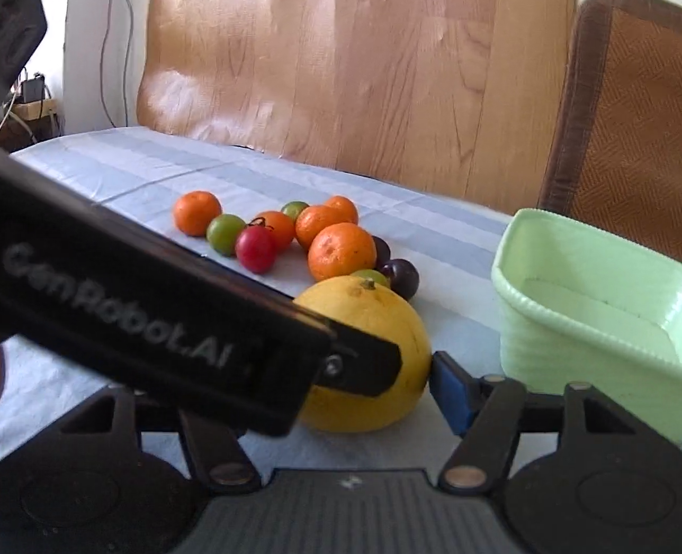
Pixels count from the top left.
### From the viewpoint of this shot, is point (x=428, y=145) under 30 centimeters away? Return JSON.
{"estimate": false}

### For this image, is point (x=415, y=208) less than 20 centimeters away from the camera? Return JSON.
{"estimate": false}

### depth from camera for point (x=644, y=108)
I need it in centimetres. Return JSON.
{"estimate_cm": 29.0}

